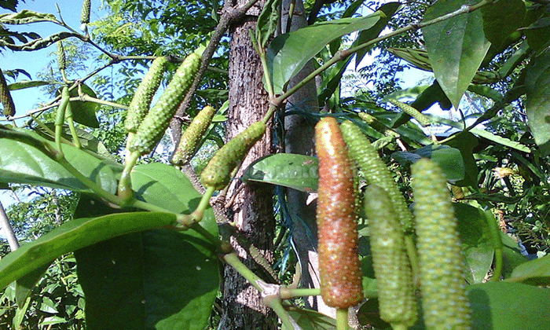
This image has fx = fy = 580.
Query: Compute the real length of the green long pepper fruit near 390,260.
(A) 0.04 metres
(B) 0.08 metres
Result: (A) 0.04 metres
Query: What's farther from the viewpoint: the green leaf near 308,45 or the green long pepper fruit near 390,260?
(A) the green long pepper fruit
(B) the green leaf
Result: (B) the green leaf
